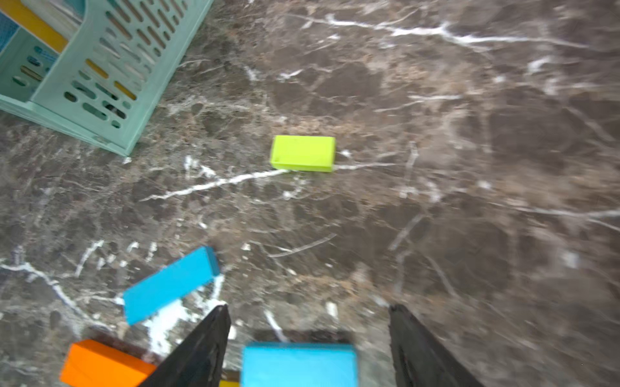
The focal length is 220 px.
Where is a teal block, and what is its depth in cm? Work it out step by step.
Pixel: (299, 363)
Edges: (242, 364), (357, 364)
Span in the image = 357 - 242 = 115 px
Actual span ~ 9.1 cm
Distance = focal length * actual span / span in the image = 220 * 9.1 / 115 = 17.4 cm
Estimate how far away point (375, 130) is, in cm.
22.3
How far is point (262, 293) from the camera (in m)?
0.20
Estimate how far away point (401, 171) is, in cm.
20.7
